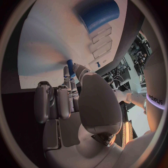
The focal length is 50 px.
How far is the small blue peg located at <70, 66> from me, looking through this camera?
~12.3 centimeters
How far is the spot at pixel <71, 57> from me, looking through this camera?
~13.5 centimeters
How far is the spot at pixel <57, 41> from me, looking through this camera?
~7.2 centimeters
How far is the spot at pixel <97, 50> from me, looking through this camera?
~11.9 centimeters
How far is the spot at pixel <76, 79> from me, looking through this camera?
~31.7 centimeters
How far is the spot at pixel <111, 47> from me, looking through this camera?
~12.3 centimeters
